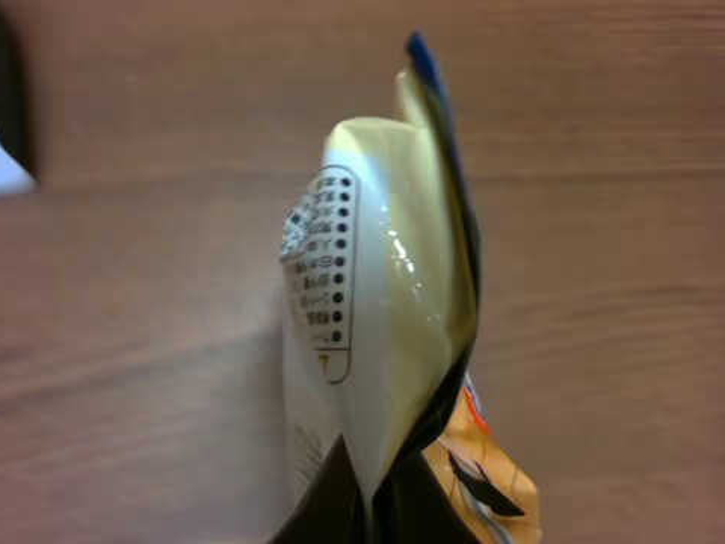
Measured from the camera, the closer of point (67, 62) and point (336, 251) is point (336, 251).
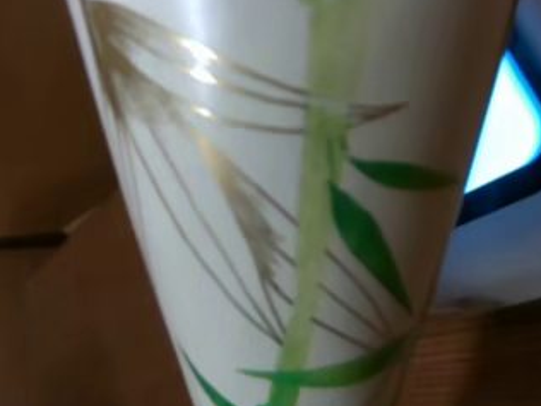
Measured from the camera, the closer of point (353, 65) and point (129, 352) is point (353, 65).
